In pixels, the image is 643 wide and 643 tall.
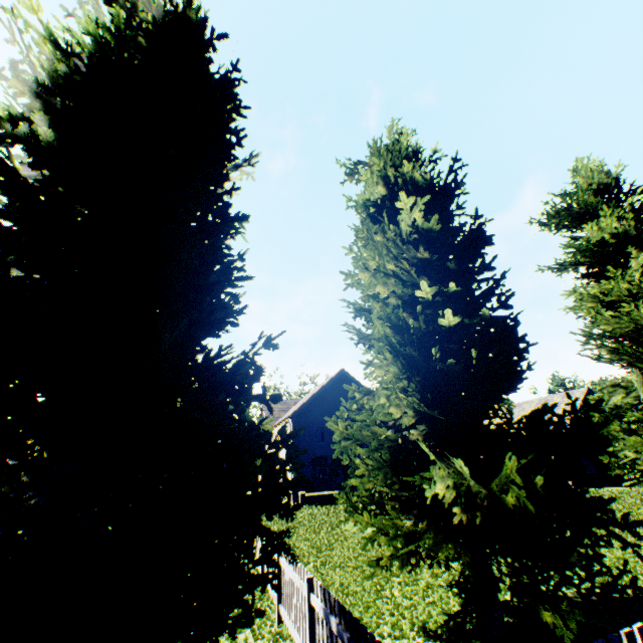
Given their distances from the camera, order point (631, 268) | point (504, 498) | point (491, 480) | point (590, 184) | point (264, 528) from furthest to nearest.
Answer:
1. point (590, 184)
2. point (631, 268)
3. point (491, 480)
4. point (504, 498)
5. point (264, 528)

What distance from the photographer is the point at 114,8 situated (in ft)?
16.9

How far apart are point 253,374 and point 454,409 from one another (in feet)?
14.8

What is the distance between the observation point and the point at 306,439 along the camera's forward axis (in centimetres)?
2841

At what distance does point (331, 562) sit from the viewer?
1004 cm

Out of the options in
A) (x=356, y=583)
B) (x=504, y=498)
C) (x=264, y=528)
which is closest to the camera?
(x=264, y=528)

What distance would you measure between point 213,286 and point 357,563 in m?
10.2

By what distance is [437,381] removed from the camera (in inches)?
254

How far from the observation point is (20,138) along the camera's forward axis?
129 inches

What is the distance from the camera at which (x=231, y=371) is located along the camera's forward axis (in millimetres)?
3154

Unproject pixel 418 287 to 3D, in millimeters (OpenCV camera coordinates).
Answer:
(2113, -734, 7008)

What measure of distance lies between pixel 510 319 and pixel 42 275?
7146 mm

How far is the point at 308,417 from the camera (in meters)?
29.2

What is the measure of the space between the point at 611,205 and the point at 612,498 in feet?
36.6

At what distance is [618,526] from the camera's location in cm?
546

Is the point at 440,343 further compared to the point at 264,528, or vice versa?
the point at 440,343

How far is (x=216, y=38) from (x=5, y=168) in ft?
10.7

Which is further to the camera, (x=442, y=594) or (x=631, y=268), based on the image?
(x=631, y=268)

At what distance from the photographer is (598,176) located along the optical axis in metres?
12.9

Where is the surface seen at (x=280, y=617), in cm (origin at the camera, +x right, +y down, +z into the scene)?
(-82, 596, 648)

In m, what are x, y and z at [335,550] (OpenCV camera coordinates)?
(0.49, 8.24, 11.59)

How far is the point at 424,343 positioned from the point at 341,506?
64.5 ft

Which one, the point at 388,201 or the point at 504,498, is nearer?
the point at 504,498
